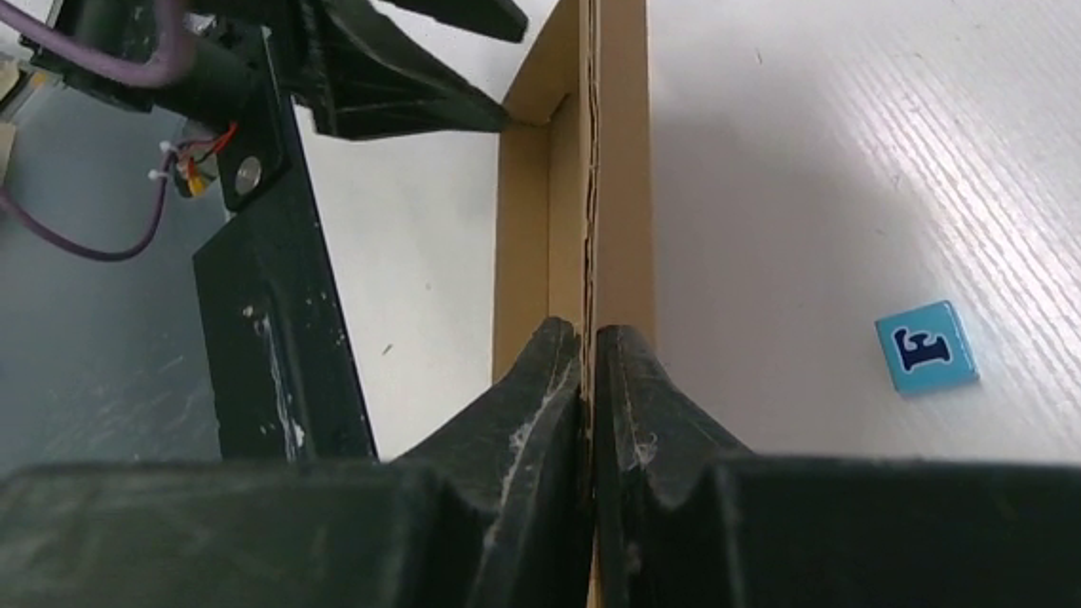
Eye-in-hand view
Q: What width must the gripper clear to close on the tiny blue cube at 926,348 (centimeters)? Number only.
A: 3
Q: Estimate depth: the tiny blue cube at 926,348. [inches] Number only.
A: 11
